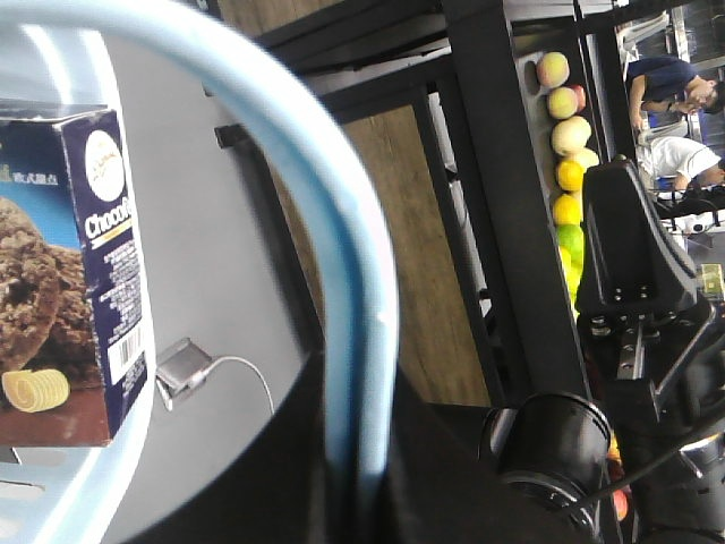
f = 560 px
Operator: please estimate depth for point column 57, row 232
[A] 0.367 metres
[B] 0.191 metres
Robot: [B] 0.191 metres
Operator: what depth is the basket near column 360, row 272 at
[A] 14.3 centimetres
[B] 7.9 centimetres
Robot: [B] 7.9 centimetres
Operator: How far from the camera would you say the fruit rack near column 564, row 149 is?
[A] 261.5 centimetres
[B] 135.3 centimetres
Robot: [B] 135.3 centimetres
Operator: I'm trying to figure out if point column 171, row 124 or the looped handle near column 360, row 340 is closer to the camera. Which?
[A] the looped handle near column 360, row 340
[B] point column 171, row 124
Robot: [A] the looped handle near column 360, row 340
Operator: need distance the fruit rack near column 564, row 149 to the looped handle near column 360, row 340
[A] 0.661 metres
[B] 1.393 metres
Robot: [B] 1.393 metres
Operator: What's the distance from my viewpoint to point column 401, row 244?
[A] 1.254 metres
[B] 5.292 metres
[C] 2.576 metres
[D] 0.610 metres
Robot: [A] 1.254 metres
